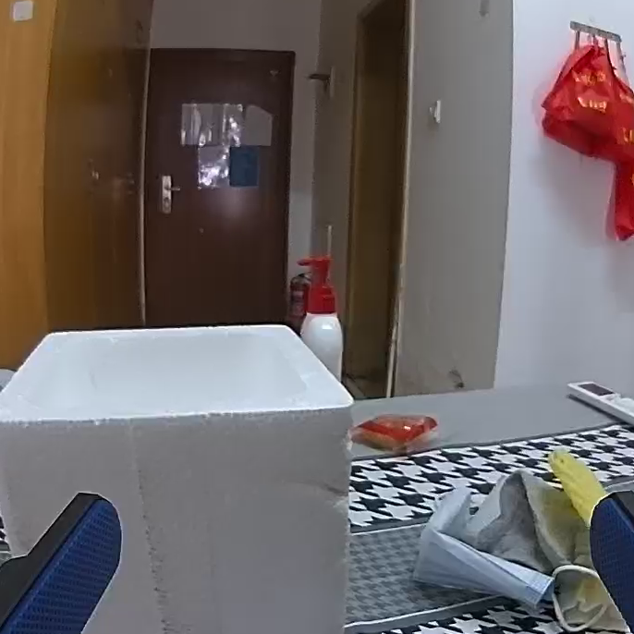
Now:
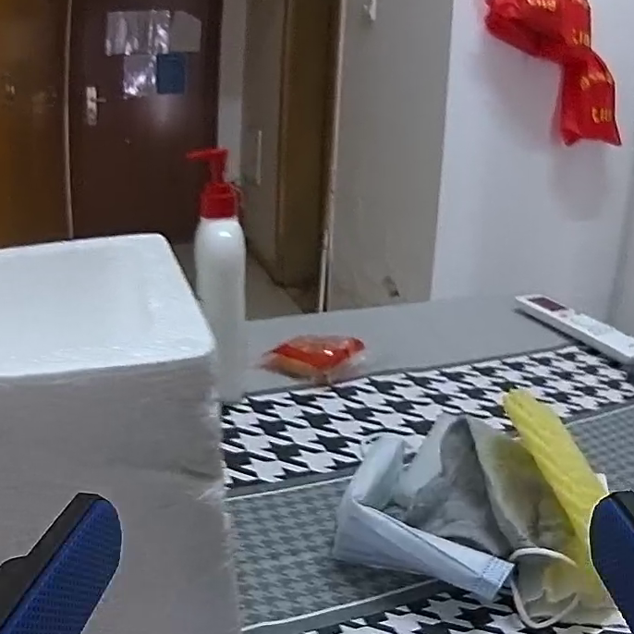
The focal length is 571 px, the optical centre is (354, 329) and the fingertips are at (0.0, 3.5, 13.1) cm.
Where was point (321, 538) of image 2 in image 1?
[403, 566]
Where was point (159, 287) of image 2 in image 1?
[302, 364]
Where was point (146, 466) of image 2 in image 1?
[300, 481]
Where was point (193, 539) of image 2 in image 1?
[327, 539]
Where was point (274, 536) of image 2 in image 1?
[366, 564]
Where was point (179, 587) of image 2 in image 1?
[307, 578]
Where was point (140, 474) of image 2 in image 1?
[294, 487]
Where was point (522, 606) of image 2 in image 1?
[561, 614]
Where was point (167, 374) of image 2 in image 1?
[322, 418]
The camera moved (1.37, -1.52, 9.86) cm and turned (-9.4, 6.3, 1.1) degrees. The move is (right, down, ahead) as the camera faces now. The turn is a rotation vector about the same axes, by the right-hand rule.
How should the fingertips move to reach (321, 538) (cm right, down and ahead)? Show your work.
Match in image 1: (403, 566)
Lens distortion: too large to triangulate
Estimated depth: about 31.6 cm
Right of the camera: about -1.9 cm
Down from the camera: about 12.1 cm
From the fingertips = (right, down, depth) - fingertips = (-1.9, 12.1, 31.6) - (0.0, 3.5, 13.1) = (-1.9, 8.6, 18.5) cm
Between the fingers? no
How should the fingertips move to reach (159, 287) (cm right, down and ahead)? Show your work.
Match in image 1: (302, 364)
Lens distortion: too large to triangulate
Estimated depth: about 22.4 cm
Right of the camera: about -8.0 cm
Down from the camera: about -1.7 cm
From the fingertips = (right, down, depth) - fingertips = (-8.0, -1.7, 22.4) - (0.0, 3.5, 13.1) = (-8.0, -5.2, 9.3) cm
Between the fingers? no
